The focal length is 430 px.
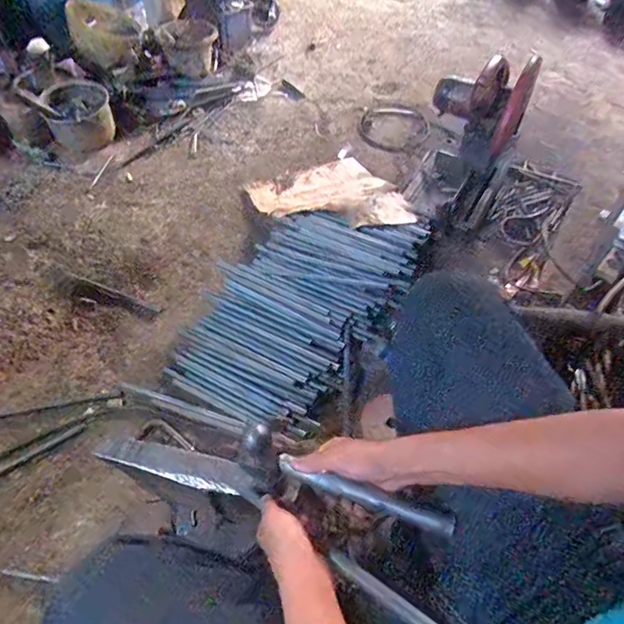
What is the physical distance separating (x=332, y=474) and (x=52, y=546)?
69.7cm

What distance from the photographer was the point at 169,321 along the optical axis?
1.152 metres

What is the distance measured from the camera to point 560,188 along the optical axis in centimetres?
143.7

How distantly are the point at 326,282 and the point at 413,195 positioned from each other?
1.569 feet

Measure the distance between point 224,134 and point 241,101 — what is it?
275mm

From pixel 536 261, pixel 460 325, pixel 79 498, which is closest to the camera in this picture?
pixel 79 498

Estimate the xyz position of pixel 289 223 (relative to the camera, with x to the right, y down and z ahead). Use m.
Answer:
(-0.066, -0.253, 1.241)

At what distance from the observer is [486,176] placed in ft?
4.810

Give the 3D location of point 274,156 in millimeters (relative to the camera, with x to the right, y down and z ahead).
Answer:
(-138, -574, 1601)

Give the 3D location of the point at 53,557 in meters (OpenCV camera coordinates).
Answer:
(-0.502, 0.477, 0.840)

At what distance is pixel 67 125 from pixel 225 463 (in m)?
1.498

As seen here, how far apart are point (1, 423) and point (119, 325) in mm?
337

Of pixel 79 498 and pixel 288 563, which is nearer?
pixel 288 563

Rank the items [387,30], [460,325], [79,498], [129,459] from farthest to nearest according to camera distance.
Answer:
[387,30], [460,325], [79,498], [129,459]

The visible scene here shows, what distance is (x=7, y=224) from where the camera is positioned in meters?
1.390

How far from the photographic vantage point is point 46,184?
150.2cm

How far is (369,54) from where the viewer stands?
2114mm

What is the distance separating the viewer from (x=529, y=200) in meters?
1.414

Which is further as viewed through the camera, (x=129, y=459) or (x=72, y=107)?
(x=72, y=107)

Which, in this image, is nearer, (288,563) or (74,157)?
(288,563)

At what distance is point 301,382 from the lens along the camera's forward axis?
1017mm

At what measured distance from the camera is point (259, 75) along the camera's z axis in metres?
2.002

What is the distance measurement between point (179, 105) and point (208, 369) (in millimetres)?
1232
